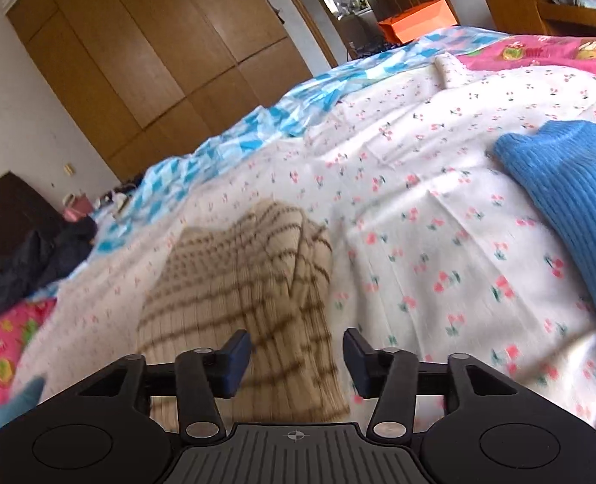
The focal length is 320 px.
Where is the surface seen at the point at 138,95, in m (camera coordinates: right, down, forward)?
(-1.137, -1.070, 1.920)

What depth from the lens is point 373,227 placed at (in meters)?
0.28

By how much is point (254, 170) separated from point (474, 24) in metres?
2.08

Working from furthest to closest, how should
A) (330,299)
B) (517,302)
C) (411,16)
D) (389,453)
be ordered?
(411,16) > (330,299) > (517,302) > (389,453)

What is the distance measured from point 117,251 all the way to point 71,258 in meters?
0.28

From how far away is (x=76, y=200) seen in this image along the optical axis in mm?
1414

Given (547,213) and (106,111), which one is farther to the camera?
(106,111)

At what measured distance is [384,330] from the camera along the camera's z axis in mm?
206

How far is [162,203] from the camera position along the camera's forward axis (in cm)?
79.2

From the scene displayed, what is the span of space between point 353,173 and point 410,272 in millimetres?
151

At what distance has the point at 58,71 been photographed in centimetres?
165.4

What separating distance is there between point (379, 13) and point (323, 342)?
13.859 feet

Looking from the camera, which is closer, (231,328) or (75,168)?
(231,328)

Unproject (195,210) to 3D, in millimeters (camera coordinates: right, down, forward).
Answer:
(-177, -56, 529)

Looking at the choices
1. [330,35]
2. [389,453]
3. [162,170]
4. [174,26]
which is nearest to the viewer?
[389,453]

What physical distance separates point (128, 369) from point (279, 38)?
2.34m

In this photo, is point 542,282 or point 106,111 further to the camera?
point 106,111

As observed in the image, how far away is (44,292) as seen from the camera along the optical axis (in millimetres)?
739

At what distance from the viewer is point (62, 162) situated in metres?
1.65

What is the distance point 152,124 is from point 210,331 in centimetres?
229.1

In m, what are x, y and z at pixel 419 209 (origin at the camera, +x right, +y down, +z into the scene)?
(0.102, -0.028, 0.253)

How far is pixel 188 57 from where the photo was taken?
6.099 ft

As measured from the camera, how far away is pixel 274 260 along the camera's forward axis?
24.9 cm
